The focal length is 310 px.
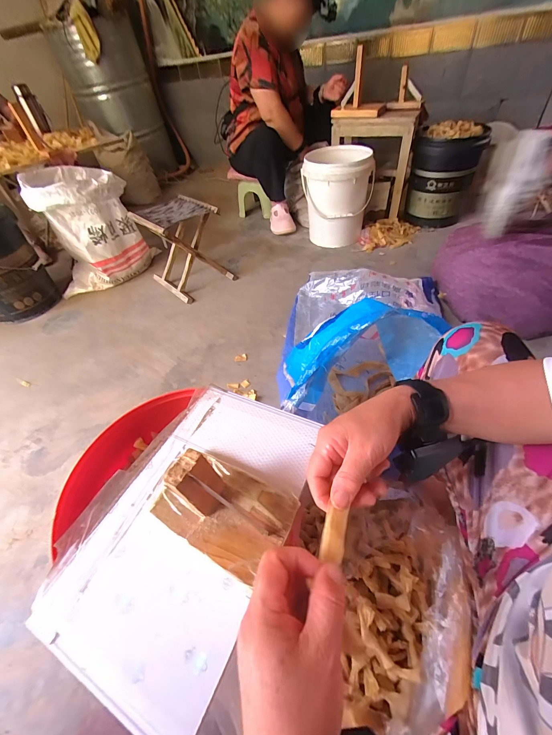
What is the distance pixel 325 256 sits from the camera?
1417 millimetres

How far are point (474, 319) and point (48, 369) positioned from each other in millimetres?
1478

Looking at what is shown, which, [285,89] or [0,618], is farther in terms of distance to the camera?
[285,89]

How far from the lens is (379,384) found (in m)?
0.868

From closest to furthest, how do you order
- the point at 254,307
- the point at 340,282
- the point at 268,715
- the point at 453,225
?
the point at 268,715 < the point at 340,282 < the point at 254,307 < the point at 453,225

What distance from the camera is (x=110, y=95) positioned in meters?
1.943

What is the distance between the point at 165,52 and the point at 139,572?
2922mm

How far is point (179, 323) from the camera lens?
1.177m

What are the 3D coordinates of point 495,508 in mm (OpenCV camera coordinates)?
(262, 169, 366)

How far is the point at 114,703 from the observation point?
24.9cm

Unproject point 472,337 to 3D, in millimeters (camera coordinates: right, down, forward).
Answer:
(253, -38, 393)

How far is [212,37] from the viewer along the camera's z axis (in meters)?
1.861

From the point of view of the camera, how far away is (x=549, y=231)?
96.3cm

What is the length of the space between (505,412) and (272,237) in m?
1.485

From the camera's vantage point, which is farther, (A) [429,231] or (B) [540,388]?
(A) [429,231]

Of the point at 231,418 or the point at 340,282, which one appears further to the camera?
the point at 340,282

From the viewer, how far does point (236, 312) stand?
3.853 ft

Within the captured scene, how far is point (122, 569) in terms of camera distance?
0.310 m

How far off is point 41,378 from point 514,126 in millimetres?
2657

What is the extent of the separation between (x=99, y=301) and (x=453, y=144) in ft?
5.338

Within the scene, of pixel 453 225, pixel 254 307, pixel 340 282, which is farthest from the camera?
pixel 453 225

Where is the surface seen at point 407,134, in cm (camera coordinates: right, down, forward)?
(55.5, -98.2, 128.7)

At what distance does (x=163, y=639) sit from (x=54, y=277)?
1.929 meters
